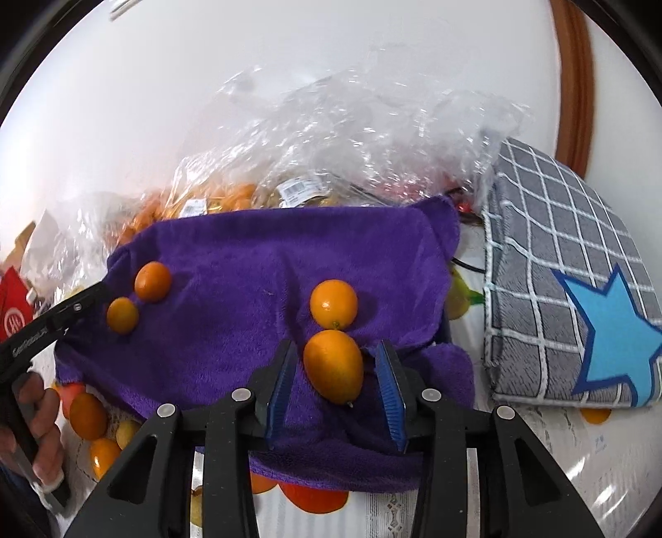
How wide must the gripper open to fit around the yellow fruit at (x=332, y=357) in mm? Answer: 31
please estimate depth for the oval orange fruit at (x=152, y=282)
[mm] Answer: 196
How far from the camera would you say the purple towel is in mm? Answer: 227
